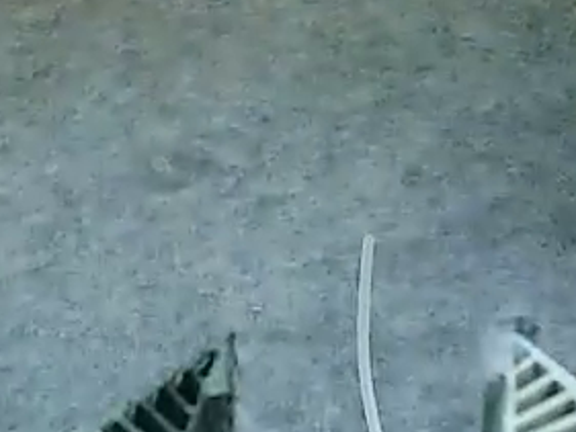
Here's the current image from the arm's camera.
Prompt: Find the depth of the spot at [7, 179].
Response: 29.9 centimetres

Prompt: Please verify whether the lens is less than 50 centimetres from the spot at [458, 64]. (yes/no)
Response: yes

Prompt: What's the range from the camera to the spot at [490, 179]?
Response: 27.5 centimetres

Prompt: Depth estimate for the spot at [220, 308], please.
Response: 26.1 centimetres

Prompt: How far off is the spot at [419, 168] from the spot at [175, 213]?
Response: 7.5 centimetres

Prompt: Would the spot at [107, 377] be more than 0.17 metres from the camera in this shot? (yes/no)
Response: yes

